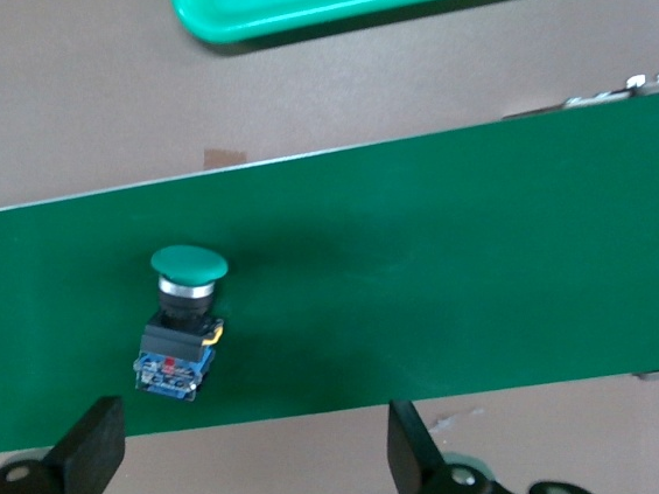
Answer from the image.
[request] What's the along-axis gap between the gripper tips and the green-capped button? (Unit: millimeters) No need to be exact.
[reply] 81 mm.
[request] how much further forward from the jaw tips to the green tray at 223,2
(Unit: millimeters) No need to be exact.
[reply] 146 mm.
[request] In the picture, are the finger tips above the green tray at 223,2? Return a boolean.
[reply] False.
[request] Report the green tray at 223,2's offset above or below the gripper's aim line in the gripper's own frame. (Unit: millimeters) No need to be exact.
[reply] Up: 199 mm.
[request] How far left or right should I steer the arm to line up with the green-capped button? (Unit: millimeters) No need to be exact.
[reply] Left: 43 mm.
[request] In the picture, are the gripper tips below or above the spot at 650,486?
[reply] Above.
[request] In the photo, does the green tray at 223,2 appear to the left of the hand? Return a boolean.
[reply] True
